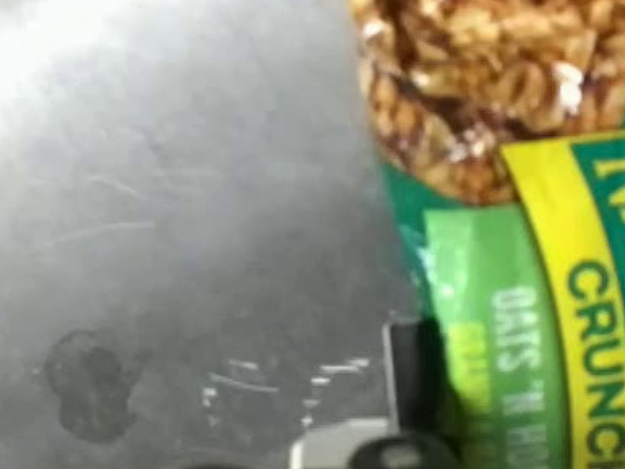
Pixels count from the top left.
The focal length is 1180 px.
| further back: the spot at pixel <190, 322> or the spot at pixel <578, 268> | The spot at pixel <190, 322>. |
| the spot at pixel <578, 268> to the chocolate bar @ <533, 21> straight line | 30 mm. |
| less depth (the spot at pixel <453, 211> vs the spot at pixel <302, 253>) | The spot at pixel <453, 211>. |
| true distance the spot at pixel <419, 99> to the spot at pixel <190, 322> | 103 mm. |
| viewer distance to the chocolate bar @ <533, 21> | 137 mm. |
